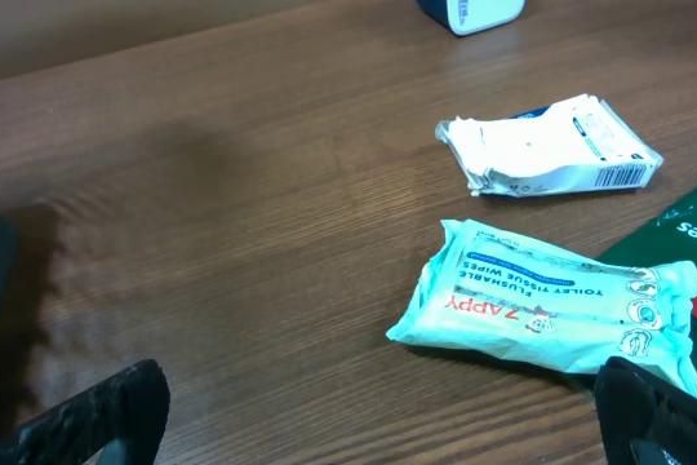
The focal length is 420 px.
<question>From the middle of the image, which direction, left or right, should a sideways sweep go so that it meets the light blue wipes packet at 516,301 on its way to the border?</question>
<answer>right</answer>
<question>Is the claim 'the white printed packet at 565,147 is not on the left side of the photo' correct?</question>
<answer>yes</answer>
